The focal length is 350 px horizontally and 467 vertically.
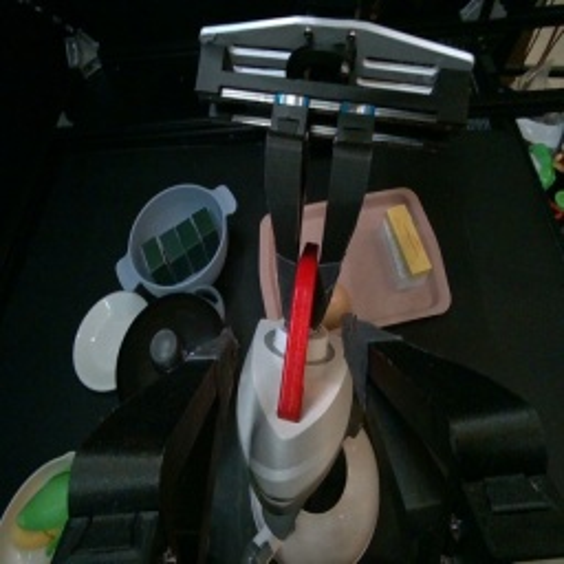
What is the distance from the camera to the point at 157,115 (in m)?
0.596

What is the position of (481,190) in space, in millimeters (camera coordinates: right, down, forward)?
(274, -98, 474)

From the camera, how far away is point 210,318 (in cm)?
35.6

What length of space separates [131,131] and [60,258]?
19.5 centimetres

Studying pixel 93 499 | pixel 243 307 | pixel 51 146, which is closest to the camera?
pixel 93 499

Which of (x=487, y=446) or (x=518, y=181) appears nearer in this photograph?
(x=487, y=446)

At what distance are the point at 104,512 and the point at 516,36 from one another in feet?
2.598

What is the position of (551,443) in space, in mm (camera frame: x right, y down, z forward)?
(271, 120, 345)

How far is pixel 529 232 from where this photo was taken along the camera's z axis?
44.2 centimetres

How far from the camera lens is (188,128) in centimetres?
56.5

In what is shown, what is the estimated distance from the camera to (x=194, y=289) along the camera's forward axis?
1.280 ft

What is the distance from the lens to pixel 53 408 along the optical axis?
398 mm

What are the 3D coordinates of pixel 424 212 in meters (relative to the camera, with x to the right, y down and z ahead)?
(0.186, -0.072, 0.454)

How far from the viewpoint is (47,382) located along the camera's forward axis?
0.411 m

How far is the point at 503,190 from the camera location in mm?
471

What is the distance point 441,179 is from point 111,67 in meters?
0.621

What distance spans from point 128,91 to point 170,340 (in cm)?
46.8

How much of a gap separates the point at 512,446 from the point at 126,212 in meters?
0.528

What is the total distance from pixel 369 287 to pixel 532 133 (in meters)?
0.572

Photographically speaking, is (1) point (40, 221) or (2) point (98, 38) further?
(2) point (98, 38)

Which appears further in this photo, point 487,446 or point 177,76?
point 177,76

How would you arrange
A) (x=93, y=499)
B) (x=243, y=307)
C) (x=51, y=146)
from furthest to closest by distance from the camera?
1. (x=51, y=146)
2. (x=243, y=307)
3. (x=93, y=499)

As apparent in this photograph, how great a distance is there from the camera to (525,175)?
479 millimetres
